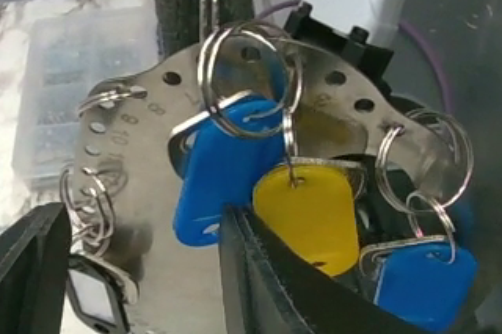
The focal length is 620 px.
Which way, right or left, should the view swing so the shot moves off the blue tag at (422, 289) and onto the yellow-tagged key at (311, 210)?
left
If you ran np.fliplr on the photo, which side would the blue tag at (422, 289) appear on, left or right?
left
